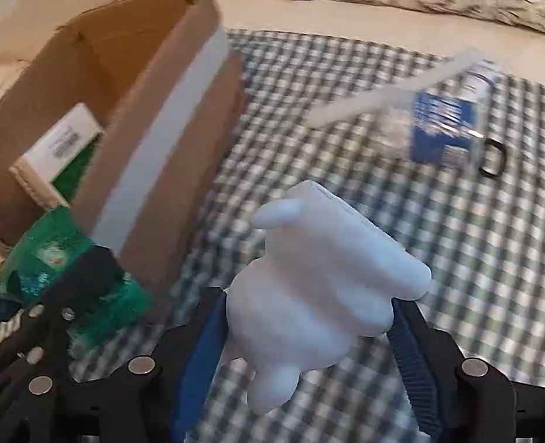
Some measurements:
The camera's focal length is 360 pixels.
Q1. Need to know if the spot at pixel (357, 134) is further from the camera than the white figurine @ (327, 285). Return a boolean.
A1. true

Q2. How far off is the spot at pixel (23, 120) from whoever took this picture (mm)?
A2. approx. 330 millimetres

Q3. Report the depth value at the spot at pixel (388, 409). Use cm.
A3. approx. 21 centimetres

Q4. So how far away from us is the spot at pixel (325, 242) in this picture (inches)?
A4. approx. 4 inches

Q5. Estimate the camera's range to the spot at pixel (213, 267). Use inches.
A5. approx. 12 inches

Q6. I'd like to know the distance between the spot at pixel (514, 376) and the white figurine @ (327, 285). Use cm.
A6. approx. 21 centimetres

